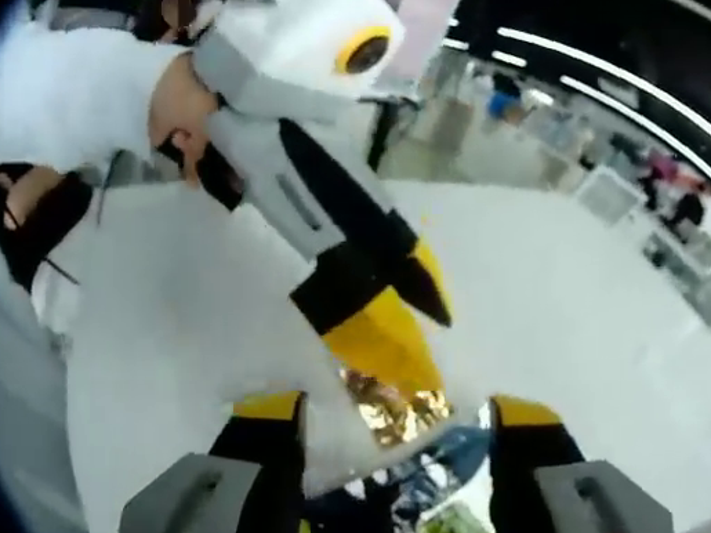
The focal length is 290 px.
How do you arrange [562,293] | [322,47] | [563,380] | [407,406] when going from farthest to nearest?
[562,293]
[563,380]
[407,406]
[322,47]

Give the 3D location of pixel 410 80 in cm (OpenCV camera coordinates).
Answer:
(8.2, -30.9, 40.9)

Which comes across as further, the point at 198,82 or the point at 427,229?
the point at 427,229

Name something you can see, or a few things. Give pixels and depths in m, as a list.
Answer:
- blue packet (421,461): 0.149 m
- gold sachet (398,413): 0.177 m

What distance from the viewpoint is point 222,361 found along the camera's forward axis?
0.592 ft

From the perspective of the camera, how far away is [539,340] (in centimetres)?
24.9

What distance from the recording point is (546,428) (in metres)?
0.070

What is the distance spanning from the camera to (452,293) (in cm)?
28.0

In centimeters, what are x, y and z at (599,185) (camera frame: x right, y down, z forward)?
(127.0, -42.9, 110.1)

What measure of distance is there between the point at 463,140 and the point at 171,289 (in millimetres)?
2969

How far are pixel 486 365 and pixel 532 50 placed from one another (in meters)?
4.279

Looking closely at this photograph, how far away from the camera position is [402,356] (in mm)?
105

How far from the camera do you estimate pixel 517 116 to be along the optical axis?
2.179m

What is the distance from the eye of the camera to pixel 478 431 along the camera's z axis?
168mm

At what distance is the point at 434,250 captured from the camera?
33.1 centimetres

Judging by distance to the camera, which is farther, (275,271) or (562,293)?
(562,293)

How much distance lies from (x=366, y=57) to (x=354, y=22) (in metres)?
0.020

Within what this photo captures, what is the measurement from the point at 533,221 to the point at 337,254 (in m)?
0.529
